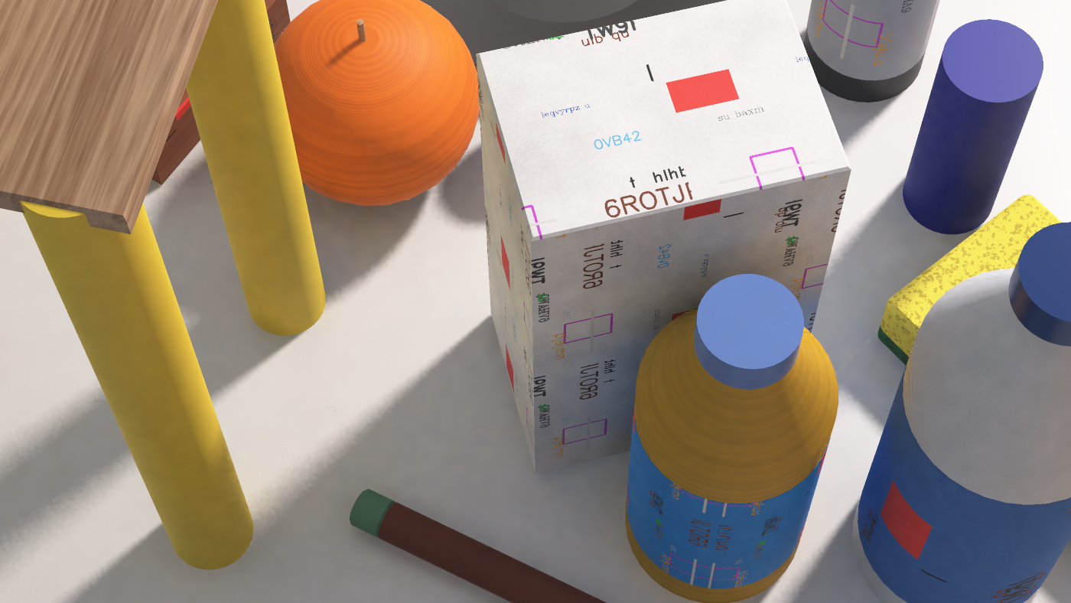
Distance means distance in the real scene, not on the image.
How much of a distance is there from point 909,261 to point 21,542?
1.088ft

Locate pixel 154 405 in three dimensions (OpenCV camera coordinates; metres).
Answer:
(-0.108, 0.030, 0.579)

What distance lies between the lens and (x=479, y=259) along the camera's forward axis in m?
0.75

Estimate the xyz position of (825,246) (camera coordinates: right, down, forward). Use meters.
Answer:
(0.087, -0.016, 0.614)

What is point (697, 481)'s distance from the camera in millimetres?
602

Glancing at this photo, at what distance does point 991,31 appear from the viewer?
0.69m

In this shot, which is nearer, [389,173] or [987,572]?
[987,572]

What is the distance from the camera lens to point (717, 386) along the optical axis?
58.1 centimetres

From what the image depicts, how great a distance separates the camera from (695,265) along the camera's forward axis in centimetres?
60.3

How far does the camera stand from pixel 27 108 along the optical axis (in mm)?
498

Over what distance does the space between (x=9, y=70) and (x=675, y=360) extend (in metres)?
0.21

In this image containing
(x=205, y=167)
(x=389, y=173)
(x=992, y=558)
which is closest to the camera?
(x=992, y=558)

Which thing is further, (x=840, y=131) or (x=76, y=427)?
(x=840, y=131)

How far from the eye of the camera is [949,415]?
0.57 metres

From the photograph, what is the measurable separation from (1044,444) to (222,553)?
0.28m

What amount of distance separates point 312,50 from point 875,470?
0.24 m

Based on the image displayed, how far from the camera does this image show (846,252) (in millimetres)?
750
